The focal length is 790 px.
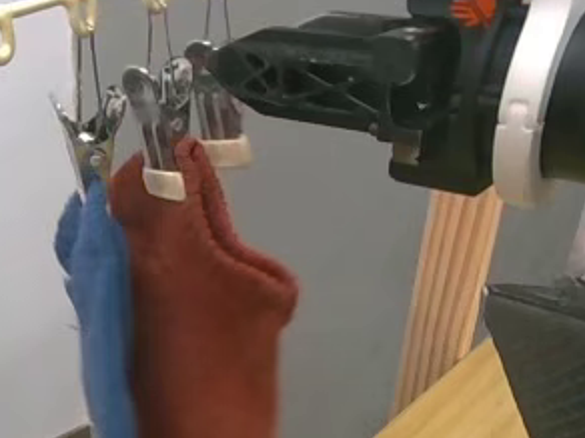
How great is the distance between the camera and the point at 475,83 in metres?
0.229

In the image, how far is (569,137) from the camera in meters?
0.220

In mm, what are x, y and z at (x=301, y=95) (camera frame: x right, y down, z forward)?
(2, -37, 244)

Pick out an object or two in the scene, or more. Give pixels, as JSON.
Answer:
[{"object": "red sock", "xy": [203, 337]}]

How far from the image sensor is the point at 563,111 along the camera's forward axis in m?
0.219

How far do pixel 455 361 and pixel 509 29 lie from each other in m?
0.388

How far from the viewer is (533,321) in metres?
0.098

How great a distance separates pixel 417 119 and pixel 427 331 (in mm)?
384

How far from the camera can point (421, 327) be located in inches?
23.54

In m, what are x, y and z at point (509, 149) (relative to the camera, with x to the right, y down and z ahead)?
(0.057, -0.018, 0.225)

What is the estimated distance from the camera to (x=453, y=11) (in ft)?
0.758

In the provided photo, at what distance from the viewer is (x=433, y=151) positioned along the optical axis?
0.772 ft

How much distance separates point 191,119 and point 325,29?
0.065 meters

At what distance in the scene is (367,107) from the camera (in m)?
0.234
